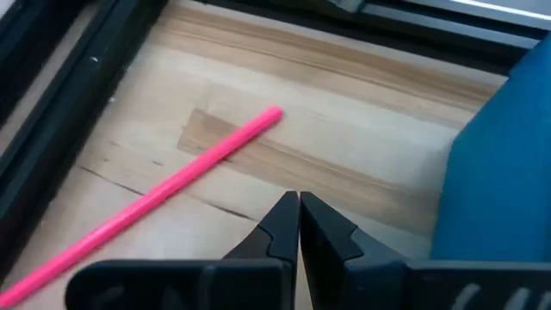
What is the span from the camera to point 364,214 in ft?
0.429

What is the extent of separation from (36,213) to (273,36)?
15.9cm

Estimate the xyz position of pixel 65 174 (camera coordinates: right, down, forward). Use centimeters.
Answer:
(-11.4, 0.9, 14.9)

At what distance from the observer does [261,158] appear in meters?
0.143

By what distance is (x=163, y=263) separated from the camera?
0.035 meters

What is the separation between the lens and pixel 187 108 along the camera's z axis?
15.5 centimetres

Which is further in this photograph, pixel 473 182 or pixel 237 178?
pixel 237 178

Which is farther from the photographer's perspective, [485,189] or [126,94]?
[126,94]

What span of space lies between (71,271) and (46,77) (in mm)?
118

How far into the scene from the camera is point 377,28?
15.2 cm

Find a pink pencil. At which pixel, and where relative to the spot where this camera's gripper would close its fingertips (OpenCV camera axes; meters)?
(159, 194), offset (-0.069, -0.001, 0.030)

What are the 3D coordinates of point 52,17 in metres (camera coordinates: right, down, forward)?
(-0.136, -0.084, 0.166)

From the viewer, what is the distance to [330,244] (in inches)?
2.60

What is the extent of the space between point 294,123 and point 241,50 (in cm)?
5.6

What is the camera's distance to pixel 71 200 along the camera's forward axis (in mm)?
146

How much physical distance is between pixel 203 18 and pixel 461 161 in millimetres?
161

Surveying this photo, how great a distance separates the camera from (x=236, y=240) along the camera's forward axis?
133 mm
